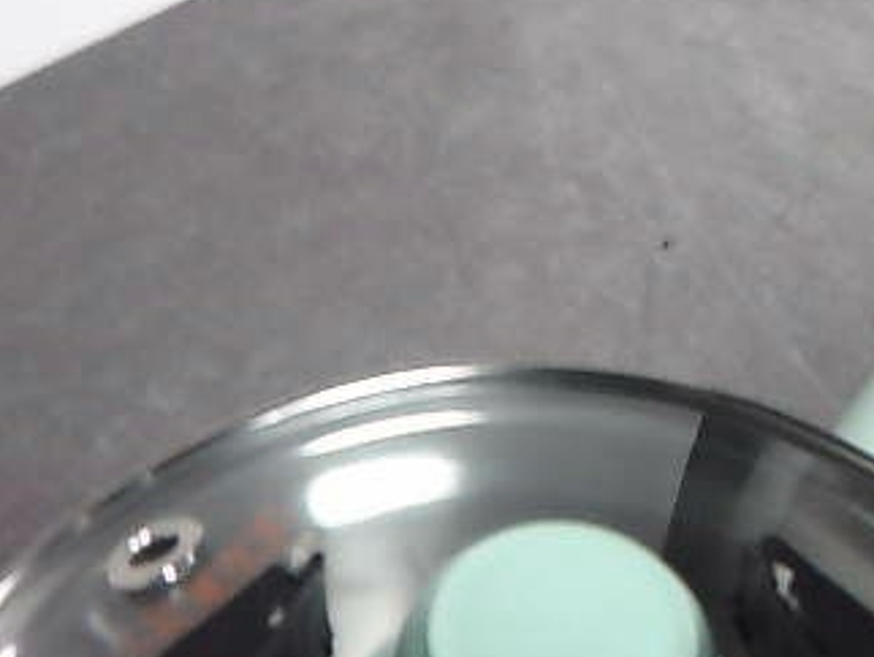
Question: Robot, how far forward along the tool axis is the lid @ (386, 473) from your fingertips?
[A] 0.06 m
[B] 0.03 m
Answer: [A]

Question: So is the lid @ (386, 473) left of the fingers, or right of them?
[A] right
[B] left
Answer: [B]

